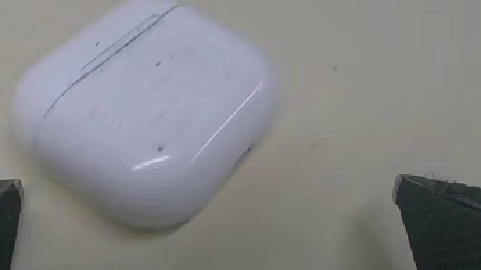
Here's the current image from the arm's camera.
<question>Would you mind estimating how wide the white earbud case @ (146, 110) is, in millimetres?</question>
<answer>About 45 mm.</answer>
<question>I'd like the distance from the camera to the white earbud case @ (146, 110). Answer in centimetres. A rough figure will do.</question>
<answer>The camera is 11 cm from the white earbud case @ (146, 110).</answer>
